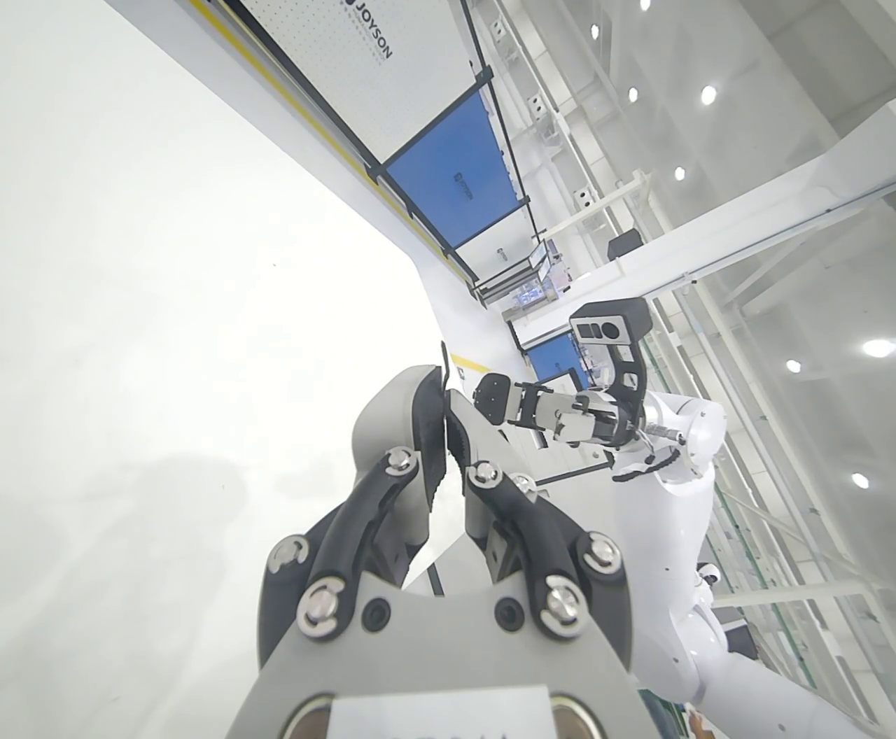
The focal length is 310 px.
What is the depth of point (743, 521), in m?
3.774
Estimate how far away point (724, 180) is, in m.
2.854
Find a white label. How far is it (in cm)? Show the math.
Pixel: (502, 712)
Opposite edges: (331, 712), (551, 712)
Size in the image = 551 - 331 = 220 px
Actual size: about 3.2 cm
Depth = focal length * actual size / size in the image = 310 * 3.2 / 220 = 4.5 cm
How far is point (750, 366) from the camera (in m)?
3.473
